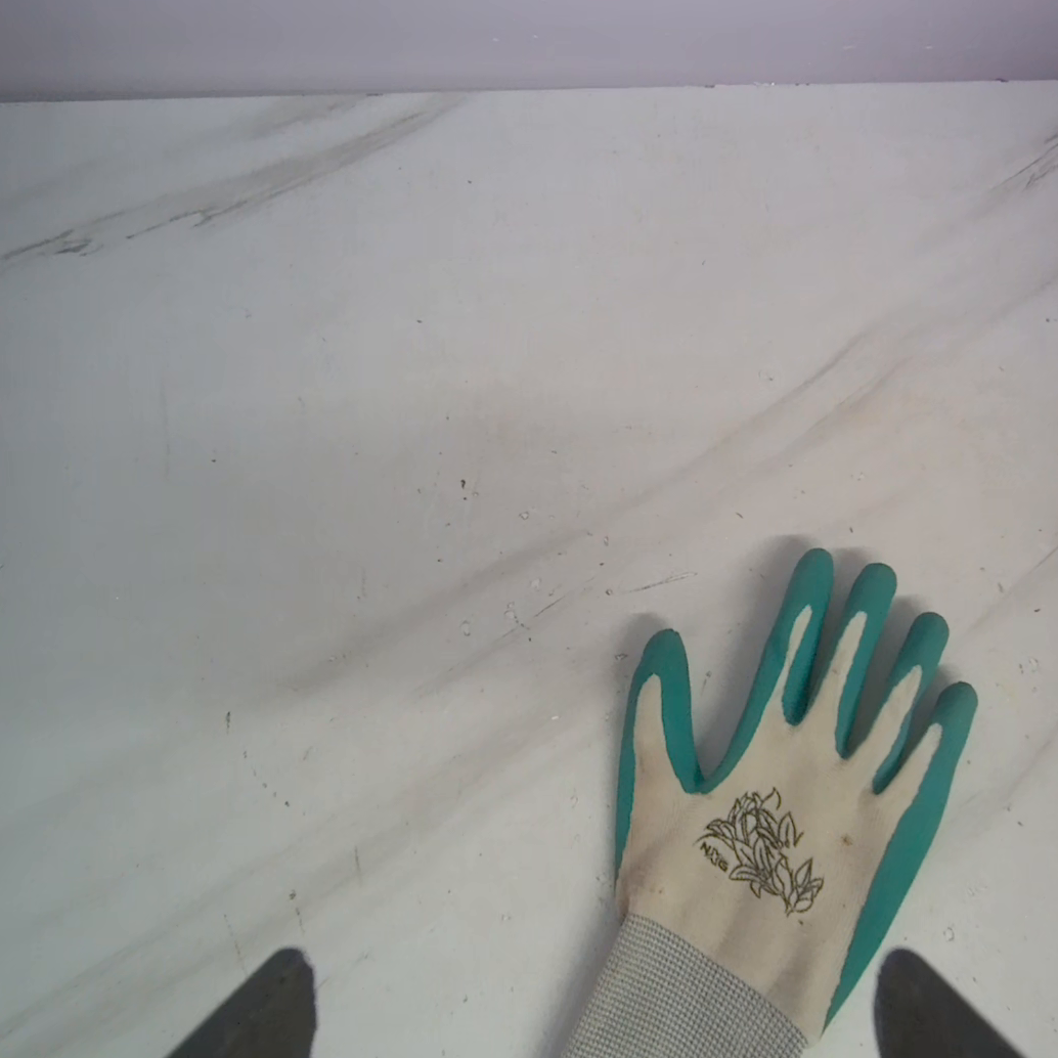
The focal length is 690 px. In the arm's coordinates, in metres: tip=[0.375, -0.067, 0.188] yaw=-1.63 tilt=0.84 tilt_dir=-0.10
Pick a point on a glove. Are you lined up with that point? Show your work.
Glove: pixel (766, 862)
Going straight down, the gripper lands at: (585, 928)
Error right in the picture ~ 0.067 m
Error up in the picture ~ 0.021 m
Picture right, in the arm's axes = (cos(yaw), sin(yaw)) = (cos(-1.63), sin(-1.63)) = (-0.059, -0.998)
Picture up, in the arm's axes = (-sin(yaw), cos(yaw)) = (0.998, -0.059)
Move = error right * picture right + error up * picture up = 0.067 * (-0.059, -0.998) + 0.021 * (0.998, -0.059) = (0.017, -0.068) m
New position = tip + move = (0.375, -0.067) + (0.017, -0.068) = (0.392, -0.135) m
Length of the move = sqrt(0.017**2 + (-0.068)**2) = 0.070 m
Lined up (within 0.02 m)? 0.070 >= 0.02, so no
